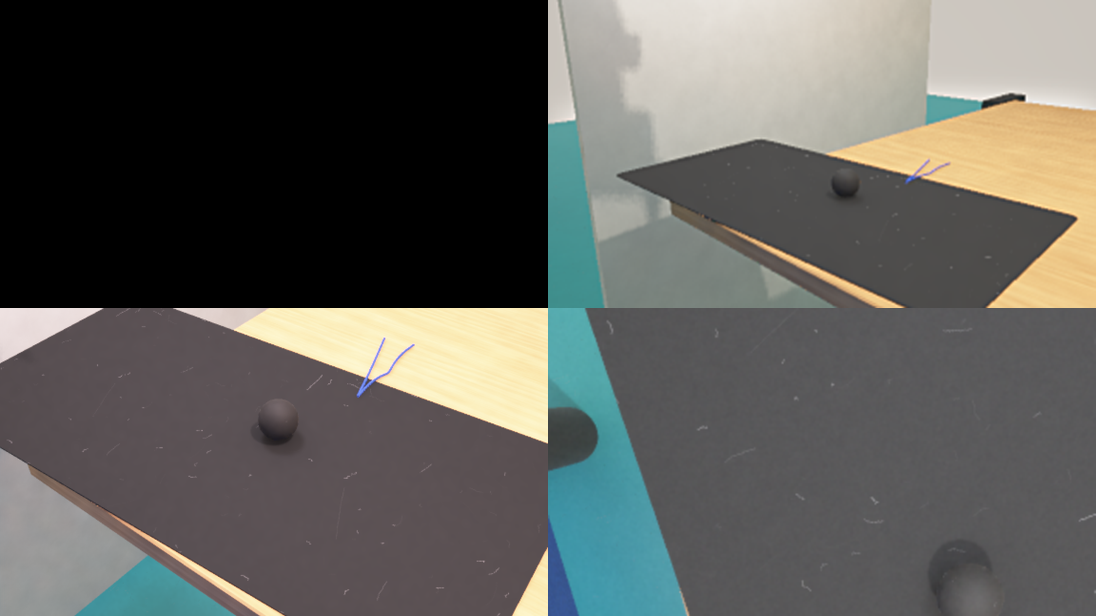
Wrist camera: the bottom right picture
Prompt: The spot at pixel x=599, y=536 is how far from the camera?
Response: roughly 1.168 m

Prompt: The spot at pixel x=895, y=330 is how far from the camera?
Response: roughly 0.468 m

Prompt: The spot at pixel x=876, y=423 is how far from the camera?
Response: roughly 0.473 m

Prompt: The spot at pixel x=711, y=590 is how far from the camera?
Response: roughly 0.478 m

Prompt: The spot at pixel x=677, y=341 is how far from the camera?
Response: roughly 0.464 m

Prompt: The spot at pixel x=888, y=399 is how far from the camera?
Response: roughly 0.472 m

